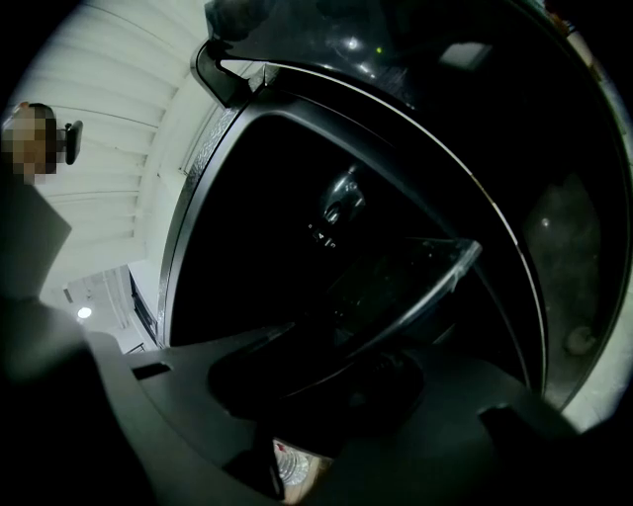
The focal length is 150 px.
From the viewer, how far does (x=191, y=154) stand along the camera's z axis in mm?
1056
